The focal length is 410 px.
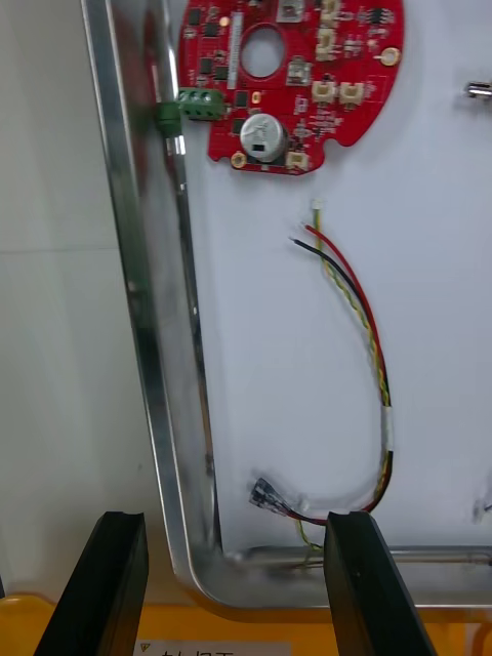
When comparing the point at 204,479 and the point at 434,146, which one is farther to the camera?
the point at 204,479

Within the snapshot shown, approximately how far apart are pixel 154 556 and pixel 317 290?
0.19 m

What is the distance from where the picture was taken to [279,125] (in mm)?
152

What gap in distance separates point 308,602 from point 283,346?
0.437ft

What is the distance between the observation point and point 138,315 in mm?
170

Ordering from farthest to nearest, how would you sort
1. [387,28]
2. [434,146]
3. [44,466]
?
[44,466]
[434,146]
[387,28]

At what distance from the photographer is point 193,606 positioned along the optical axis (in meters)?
0.25

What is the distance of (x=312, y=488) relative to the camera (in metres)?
0.22

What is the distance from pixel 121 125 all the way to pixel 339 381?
0.15 metres

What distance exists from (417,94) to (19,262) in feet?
0.65

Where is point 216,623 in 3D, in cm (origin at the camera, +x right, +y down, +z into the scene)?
(-1.3, 18.4, 24.8)

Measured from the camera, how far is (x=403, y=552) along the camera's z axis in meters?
0.22

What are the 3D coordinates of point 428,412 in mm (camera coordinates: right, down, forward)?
(97, 43, 203)

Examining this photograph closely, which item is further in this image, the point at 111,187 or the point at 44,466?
the point at 44,466

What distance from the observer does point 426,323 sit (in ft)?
0.63

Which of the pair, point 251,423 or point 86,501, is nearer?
point 251,423

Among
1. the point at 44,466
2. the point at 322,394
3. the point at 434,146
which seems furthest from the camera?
the point at 44,466

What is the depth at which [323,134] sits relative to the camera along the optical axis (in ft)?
0.54

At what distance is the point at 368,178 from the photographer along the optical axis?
0.18 m

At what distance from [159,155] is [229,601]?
222 mm

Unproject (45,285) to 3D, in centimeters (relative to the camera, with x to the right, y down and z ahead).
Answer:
(-9.7, -2.1, 20.4)

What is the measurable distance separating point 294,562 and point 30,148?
0.25 meters

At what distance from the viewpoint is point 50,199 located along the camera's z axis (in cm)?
19.3
